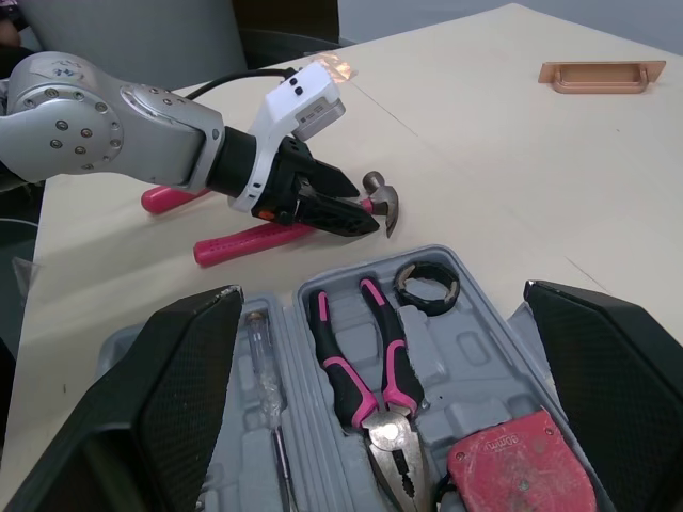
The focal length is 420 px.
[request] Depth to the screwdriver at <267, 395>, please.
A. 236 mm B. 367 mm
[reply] A
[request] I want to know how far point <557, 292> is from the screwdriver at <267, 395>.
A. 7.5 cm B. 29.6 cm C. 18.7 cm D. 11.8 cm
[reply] C
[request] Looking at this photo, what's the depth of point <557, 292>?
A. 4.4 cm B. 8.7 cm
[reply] B
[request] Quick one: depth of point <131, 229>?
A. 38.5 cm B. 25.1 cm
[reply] A
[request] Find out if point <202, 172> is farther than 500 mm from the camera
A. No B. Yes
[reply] A
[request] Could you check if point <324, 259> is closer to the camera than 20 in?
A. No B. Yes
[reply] B
